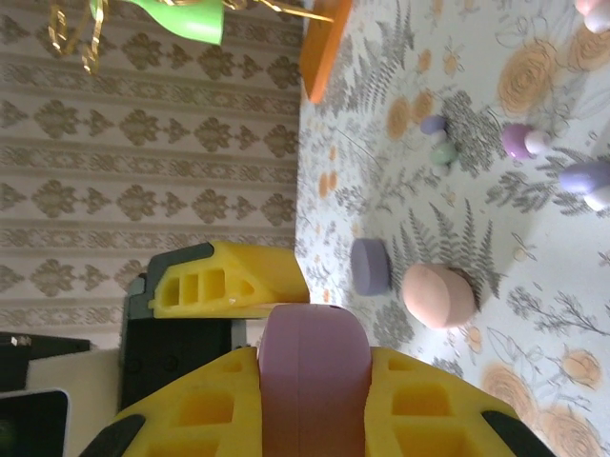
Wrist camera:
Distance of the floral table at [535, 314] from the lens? Around 8.2 inches.
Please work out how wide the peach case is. Around 2.2 inches.
